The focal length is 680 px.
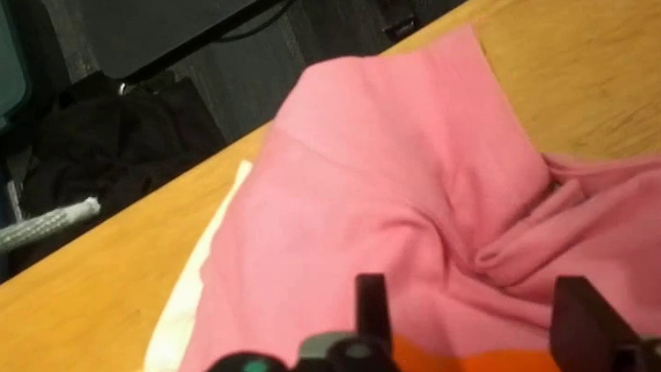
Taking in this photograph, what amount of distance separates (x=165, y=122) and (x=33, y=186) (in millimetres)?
322

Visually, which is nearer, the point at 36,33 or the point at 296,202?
the point at 296,202

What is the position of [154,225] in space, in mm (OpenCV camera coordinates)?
(-75, 17, 290)

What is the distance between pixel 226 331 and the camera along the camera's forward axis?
0.725 ft

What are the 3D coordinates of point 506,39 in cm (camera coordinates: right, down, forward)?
(6.5, -5.4, 24.9)

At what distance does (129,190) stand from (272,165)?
3.751 feet

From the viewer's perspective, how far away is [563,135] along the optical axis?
23.6 centimetres

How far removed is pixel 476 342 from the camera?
0.193 meters

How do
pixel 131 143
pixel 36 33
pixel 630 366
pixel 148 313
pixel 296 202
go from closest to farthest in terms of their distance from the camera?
pixel 630 366
pixel 296 202
pixel 148 313
pixel 131 143
pixel 36 33

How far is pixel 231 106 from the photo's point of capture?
1256 millimetres

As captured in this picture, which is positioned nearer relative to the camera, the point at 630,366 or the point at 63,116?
the point at 630,366

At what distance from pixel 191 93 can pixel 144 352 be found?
1045 mm

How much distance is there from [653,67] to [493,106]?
5.4cm

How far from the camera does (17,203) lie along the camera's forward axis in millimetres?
1399

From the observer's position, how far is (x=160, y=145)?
4.246 feet

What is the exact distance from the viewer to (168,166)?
128.6 cm

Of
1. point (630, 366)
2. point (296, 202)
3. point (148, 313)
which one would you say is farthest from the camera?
point (148, 313)

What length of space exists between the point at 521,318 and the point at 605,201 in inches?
1.74

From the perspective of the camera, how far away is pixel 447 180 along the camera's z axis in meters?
0.229

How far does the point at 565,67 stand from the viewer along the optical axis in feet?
0.786

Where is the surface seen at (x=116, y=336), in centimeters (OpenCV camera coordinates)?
(-9.1, 6.4, 28.8)

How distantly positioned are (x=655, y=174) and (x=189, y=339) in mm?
173
